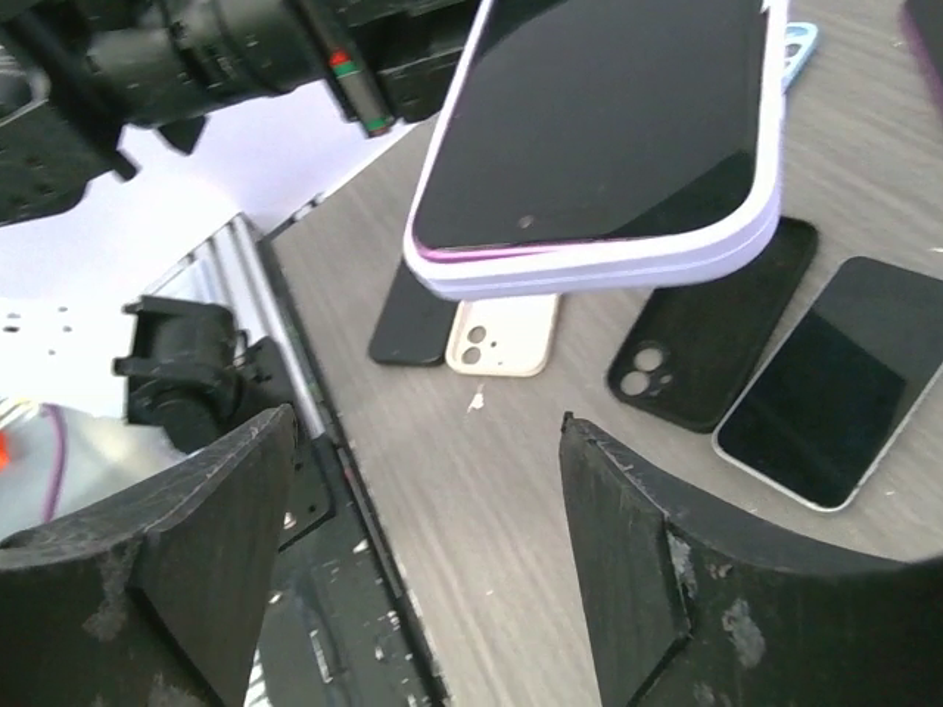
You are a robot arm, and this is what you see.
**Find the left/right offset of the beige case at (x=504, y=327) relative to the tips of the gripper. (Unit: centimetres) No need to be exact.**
5 cm to the right

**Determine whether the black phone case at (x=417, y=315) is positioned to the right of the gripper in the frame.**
no

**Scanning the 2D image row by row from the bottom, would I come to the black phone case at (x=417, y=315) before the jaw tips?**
no

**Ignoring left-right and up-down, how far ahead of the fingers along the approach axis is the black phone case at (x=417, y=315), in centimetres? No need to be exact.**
26 cm

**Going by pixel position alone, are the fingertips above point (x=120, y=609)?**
yes

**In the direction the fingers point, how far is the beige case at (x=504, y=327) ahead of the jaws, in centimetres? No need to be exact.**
23 cm

